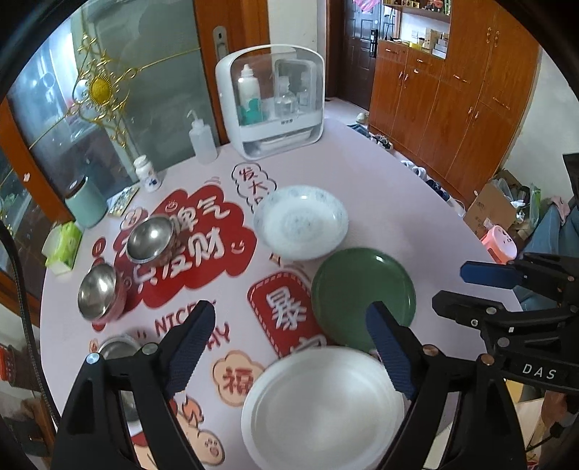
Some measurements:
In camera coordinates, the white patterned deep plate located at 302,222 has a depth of 430mm.
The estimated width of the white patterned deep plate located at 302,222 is 176mm.
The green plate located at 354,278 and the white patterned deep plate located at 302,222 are 148mm apart.
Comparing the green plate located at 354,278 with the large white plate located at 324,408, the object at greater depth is the green plate.
